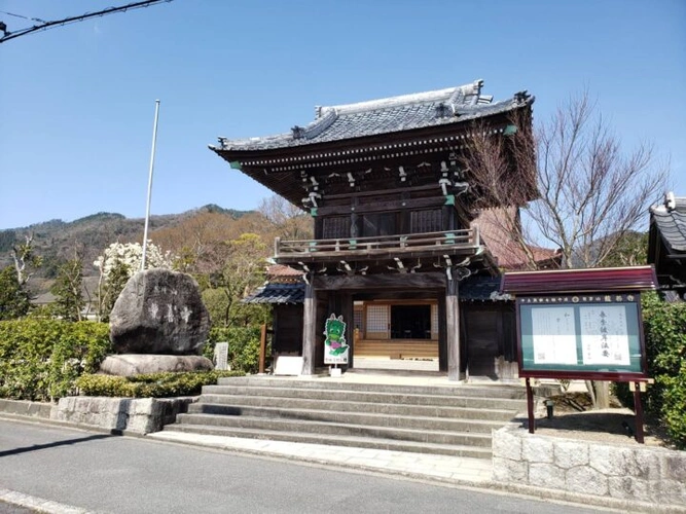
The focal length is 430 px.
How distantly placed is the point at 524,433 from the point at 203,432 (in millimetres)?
6811

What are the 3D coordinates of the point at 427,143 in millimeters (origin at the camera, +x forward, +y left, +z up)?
(12695, -2507, 3378)

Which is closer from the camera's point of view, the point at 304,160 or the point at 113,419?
the point at 113,419

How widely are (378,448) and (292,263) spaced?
7.29m

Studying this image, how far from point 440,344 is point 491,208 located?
4.74 m

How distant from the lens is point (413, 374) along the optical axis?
14.4 metres

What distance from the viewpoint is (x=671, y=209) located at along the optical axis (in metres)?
7.48

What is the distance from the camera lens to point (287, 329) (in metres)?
16.1

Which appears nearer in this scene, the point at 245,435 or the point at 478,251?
the point at 245,435

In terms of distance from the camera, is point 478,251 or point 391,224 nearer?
point 478,251

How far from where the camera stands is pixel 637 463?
543 cm

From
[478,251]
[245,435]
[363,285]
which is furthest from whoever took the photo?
[363,285]

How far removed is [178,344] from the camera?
12.6 m

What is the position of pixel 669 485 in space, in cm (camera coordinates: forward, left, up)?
(523, -399, -280)

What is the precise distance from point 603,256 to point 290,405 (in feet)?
27.2

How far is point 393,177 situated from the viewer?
48.3 feet

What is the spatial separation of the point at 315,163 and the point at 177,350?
733 centimetres

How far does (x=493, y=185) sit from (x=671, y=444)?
23.3 feet

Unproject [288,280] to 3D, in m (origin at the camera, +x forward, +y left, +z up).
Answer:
(21.27, 2.71, -1.15)

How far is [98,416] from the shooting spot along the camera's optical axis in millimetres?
9977

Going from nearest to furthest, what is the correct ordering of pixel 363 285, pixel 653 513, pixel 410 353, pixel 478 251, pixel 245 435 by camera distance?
pixel 653 513
pixel 245 435
pixel 478 251
pixel 363 285
pixel 410 353

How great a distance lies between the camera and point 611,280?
6.17 metres

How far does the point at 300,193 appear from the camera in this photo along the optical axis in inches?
682
